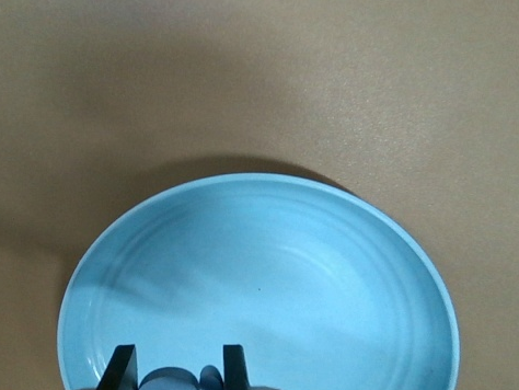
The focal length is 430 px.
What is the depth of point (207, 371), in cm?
15.5
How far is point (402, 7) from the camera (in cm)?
18.1
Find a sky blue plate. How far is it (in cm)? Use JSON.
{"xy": [276, 264], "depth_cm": 21.4}
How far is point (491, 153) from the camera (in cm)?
19.5
